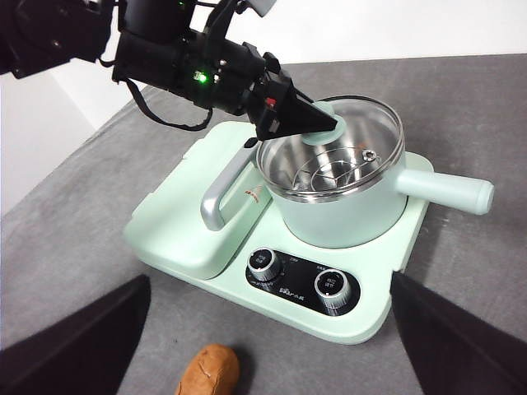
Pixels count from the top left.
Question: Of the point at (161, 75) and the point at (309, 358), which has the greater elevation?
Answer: the point at (161, 75)

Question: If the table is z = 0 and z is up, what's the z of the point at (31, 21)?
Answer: 35.1cm

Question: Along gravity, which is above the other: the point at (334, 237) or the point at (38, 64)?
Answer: the point at (38, 64)

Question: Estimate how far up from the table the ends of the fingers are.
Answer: 29.2cm

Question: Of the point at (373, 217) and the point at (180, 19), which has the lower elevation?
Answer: the point at (373, 217)

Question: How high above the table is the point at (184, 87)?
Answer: 26.0cm

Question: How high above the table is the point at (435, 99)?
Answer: 0.0cm

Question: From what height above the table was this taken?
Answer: 39.6cm

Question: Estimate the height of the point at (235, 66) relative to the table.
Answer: 26.1cm

